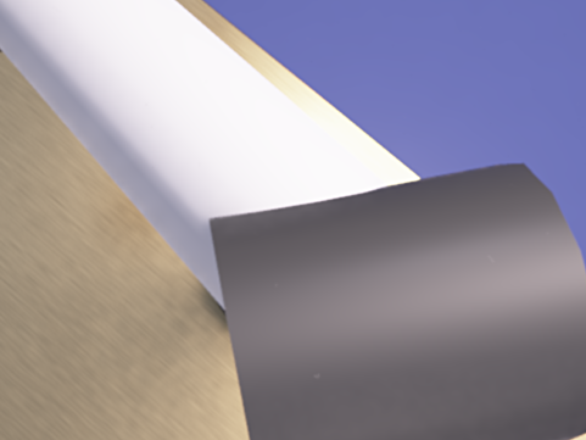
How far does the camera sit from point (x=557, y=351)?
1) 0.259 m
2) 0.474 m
1)
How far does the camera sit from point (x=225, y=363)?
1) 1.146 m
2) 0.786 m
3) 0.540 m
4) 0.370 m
2)
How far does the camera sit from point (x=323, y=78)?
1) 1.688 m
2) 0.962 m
1)
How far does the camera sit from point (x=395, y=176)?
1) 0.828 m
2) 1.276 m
1)
